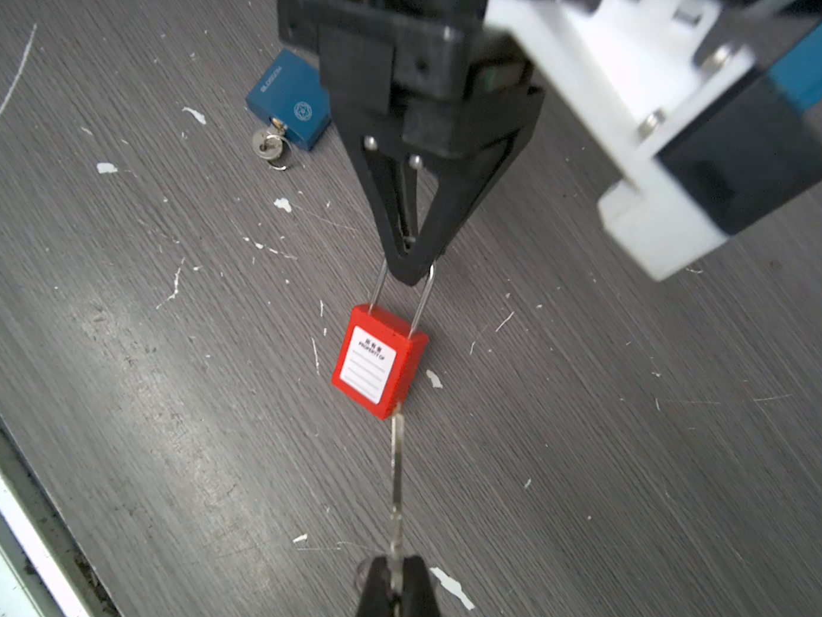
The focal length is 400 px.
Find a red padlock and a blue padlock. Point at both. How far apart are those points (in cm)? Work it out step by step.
Red padlock: pixel (384, 343), depth ≈ 21.1 cm
Blue padlock: pixel (286, 97), depth ≈ 23.8 cm
Offset in the image plane ≈ 15.0 cm
Depth offset = 23.8 − 21.1 = 2.7 cm
Straight-line distance = √(offset in the image plane² + depth offset²) = √(15.0² + 2.7²) = 15.2 cm
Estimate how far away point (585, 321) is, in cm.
25.6
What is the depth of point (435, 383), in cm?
24.2
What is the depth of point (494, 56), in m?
0.11
